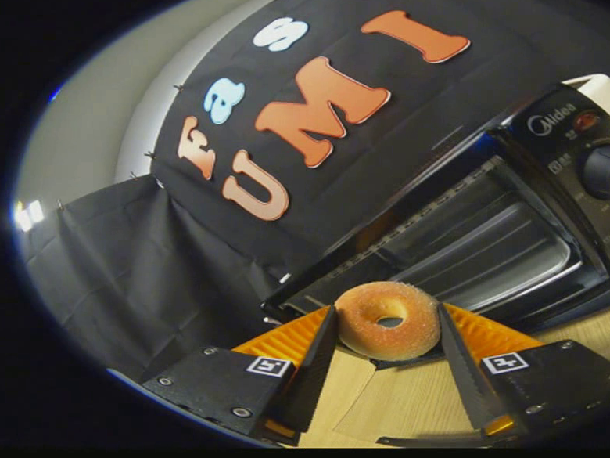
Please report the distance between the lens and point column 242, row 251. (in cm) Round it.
Approx. 138 centimetres.
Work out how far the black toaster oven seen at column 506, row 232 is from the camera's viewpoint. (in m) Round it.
Approx. 0.19 metres.
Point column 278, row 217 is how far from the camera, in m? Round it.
Approx. 1.13 metres.
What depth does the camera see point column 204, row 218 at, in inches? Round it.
Approx. 53 inches.
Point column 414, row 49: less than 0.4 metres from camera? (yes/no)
No.
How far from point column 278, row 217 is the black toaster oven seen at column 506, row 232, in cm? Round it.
Approx. 99 centimetres.
